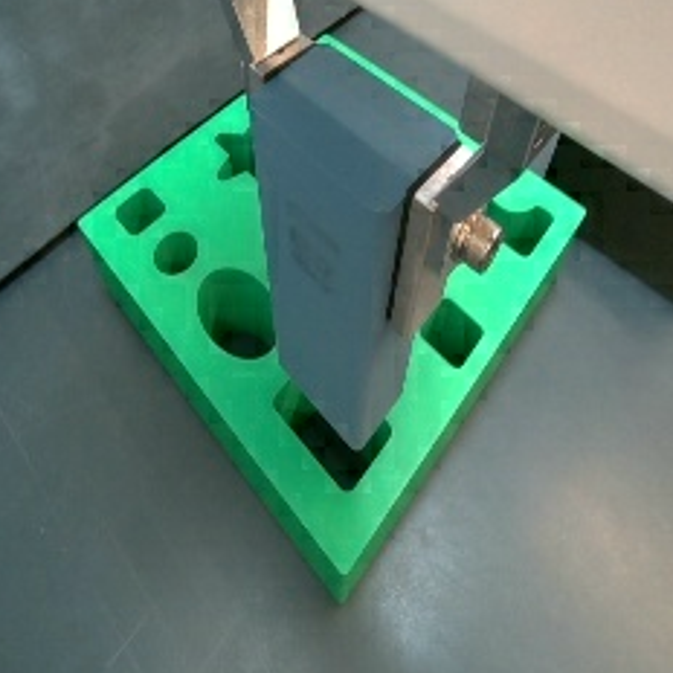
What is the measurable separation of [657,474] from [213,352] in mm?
260

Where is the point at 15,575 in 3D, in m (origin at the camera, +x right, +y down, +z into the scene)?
(-0.172, 0.096, 0.234)

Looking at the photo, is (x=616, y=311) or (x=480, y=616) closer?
(x=480, y=616)

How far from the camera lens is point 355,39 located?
0.465 metres

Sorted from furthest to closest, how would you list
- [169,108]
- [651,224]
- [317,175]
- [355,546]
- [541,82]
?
[169,108]
[651,224]
[355,546]
[317,175]
[541,82]

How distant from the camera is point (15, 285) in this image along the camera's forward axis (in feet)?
1.044

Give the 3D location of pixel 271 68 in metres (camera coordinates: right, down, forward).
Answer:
(-0.019, -0.058, 0.129)

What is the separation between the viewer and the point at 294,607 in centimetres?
23.2

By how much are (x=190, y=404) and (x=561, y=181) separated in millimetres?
293

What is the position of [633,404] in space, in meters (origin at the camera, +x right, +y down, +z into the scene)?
(0.186, 0.032, 0.290)

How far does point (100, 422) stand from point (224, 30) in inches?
11.18

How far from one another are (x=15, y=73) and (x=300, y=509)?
1.006 feet

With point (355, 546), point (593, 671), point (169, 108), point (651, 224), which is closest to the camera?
point (355, 546)

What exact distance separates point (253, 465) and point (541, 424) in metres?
0.176

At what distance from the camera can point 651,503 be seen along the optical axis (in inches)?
10.35

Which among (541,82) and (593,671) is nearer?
(541,82)

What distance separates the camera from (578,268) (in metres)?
0.338

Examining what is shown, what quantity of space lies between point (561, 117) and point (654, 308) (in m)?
0.319

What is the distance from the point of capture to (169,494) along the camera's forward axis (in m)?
0.256

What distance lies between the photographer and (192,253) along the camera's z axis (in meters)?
0.286

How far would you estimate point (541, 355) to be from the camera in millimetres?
304

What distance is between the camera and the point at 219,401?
227 mm

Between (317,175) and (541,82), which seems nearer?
(541,82)
